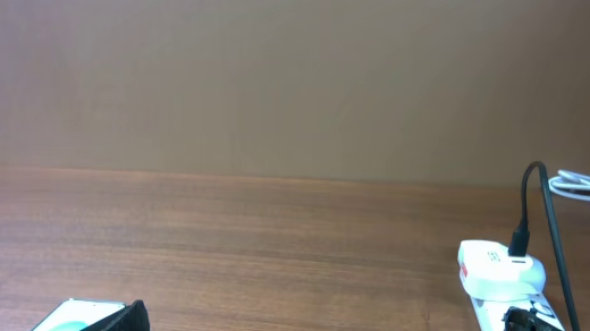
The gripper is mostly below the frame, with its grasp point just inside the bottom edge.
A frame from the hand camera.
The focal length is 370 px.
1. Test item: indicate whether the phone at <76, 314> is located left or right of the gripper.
Left.
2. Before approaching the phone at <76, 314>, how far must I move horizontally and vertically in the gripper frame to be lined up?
Left 23.3 centimetres and down 17.4 centimetres.
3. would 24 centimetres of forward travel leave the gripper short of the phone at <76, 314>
No.
